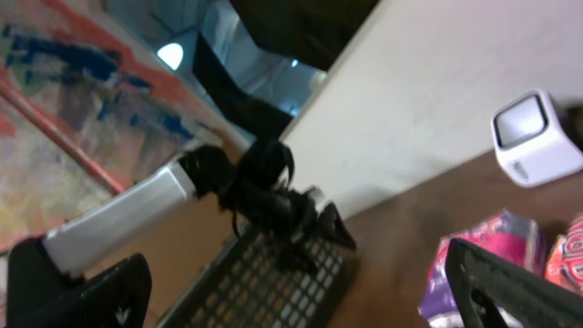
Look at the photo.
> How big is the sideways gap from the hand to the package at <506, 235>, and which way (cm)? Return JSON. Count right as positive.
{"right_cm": 23.4}
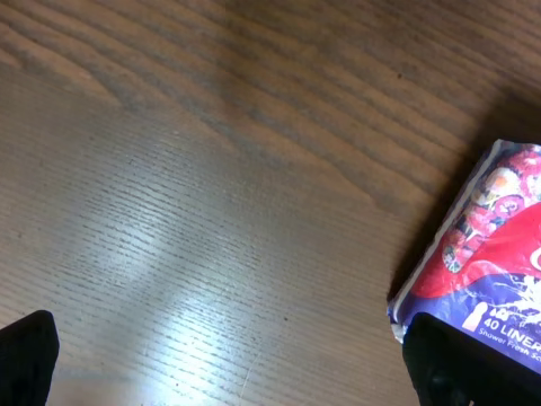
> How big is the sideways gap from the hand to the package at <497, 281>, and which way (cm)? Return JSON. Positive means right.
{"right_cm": 13.0}
